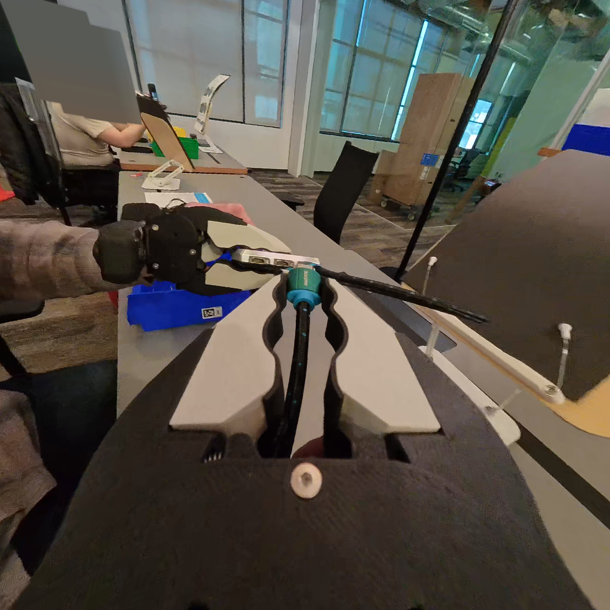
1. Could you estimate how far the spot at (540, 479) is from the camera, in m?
About 0.394 m.
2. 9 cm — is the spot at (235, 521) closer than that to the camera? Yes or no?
yes
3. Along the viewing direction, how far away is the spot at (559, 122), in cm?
Around 371.9 cm.
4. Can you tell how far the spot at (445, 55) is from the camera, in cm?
497.3 cm, roughly.
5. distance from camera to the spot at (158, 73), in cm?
Depth: 374.1 cm.
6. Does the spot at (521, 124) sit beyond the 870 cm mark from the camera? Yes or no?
no
